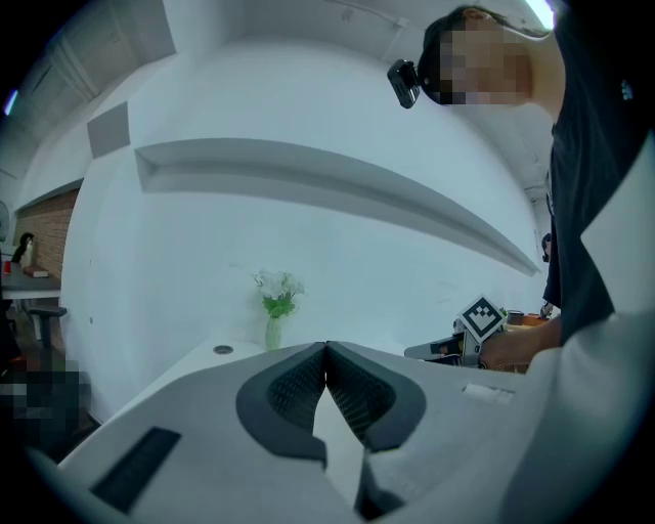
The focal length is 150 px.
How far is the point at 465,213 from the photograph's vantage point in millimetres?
742

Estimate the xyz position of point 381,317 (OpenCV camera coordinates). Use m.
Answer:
(0.248, 0.259, 0.674)

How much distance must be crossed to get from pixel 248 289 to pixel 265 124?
653 mm

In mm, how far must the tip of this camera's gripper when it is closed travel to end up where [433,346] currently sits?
237

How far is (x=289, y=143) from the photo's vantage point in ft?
1.565

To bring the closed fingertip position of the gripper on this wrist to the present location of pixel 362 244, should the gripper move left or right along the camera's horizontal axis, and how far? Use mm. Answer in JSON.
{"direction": "right", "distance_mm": 149}

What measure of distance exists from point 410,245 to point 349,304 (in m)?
0.449

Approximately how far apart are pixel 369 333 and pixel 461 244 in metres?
0.885

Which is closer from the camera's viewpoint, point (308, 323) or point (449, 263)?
point (308, 323)

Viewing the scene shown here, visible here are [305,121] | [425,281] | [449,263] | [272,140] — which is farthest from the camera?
[449,263]

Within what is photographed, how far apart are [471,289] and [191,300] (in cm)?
163.0

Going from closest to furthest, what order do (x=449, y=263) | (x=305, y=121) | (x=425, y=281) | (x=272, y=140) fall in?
(x=272, y=140) → (x=305, y=121) → (x=425, y=281) → (x=449, y=263)

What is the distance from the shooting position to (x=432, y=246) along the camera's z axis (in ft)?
2.597

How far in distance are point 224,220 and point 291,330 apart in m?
0.520

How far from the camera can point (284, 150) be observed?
1.683ft

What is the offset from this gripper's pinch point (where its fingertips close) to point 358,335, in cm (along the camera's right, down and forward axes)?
(12.9, 27.1, 53.1)

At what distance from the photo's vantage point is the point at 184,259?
498mm

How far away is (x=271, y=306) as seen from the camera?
453mm

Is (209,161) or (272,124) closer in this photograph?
(272,124)

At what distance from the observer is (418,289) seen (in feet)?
2.425

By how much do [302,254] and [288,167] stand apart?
0.399 meters

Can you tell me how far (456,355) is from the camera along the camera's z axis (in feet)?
0.662

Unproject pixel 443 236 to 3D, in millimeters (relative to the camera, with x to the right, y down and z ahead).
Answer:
(721, -157, 826)

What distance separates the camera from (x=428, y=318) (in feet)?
2.451

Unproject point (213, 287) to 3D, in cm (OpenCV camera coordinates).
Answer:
(-44.7, 9.8, 52.0)

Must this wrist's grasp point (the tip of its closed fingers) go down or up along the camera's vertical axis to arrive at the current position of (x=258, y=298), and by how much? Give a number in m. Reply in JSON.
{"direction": "down", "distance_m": 0.087}

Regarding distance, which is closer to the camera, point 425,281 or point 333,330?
point 333,330
